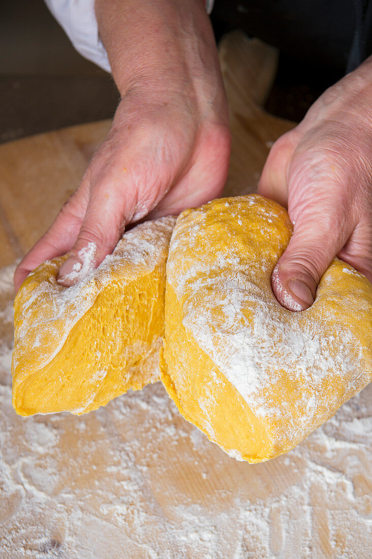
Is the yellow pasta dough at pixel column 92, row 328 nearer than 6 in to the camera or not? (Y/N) N
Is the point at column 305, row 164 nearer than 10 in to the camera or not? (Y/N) N
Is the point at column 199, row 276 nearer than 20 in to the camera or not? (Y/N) Y
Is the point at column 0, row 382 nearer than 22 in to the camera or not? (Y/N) Y
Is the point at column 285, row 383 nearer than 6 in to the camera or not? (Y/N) N
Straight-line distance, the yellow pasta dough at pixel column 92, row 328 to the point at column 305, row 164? Around 141 mm.
